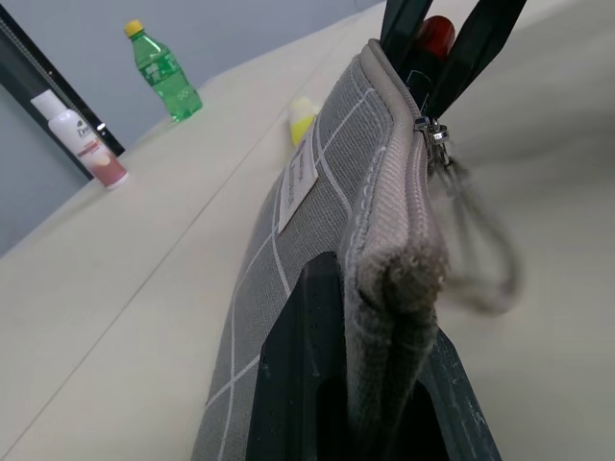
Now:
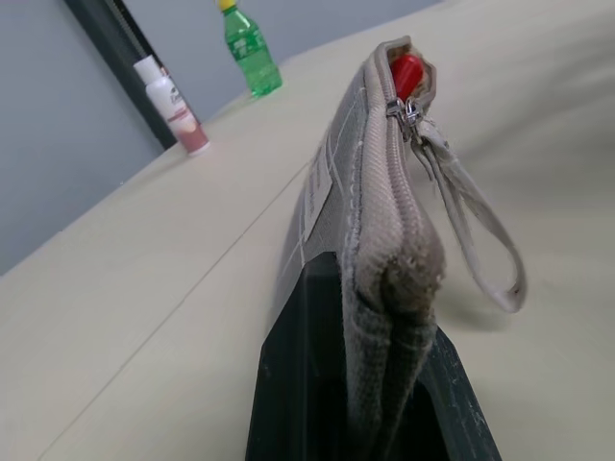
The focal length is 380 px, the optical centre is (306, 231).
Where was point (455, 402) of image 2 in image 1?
on the gripper
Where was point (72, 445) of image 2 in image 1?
out of view
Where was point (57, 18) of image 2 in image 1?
out of view
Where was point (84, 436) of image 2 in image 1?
out of view
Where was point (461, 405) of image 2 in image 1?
on the gripper
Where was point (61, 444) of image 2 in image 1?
out of view
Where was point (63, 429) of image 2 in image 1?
out of view
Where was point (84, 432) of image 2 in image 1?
out of view
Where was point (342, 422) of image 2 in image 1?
on the gripper
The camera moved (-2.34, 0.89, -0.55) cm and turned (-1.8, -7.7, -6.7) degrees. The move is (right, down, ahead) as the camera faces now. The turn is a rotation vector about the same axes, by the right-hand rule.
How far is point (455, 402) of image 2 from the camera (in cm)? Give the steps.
Same point in image 1: it moves with the camera, so can't triangulate
Depth by eye ≈ 6.0 cm
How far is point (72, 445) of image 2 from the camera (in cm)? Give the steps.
Same point in image 1: out of view, so can't triangulate
Depth by eye ≈ 21.4 cm
